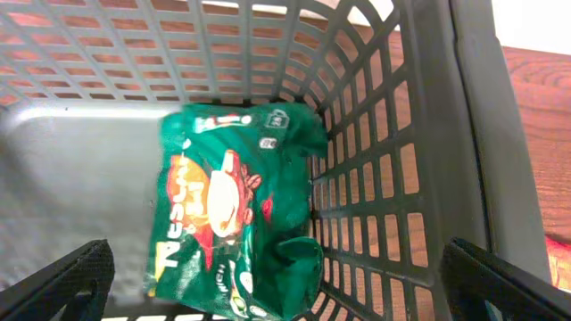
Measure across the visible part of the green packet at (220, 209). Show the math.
Actual size: about 13.5 cm
Edges: (157, 207), (309, 213)
Size in the image = sqrt((309 - 157)^2 + (213 - 207)^2) = 152 px
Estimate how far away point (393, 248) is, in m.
0.17
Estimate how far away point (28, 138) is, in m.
0.33
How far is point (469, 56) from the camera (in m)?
0.12
